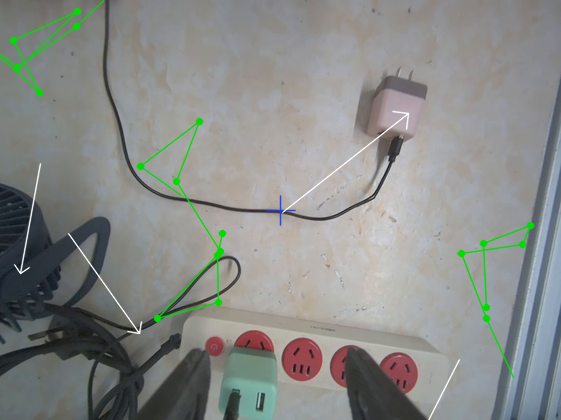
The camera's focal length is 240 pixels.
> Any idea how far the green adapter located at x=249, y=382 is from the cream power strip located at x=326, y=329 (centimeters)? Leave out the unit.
9.5
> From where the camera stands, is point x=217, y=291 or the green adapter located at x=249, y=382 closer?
green adapter located at x=249, y=382
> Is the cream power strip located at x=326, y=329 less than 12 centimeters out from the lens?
No.
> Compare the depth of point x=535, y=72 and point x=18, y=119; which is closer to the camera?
point x=18, y=119
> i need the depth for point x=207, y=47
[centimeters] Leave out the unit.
23.2
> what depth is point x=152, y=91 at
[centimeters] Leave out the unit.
22.7
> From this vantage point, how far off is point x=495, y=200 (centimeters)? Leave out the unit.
25.3
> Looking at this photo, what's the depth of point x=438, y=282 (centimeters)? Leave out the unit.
24.8
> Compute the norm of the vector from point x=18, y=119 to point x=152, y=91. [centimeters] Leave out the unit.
12.8
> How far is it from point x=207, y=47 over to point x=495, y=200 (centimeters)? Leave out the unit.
32.3
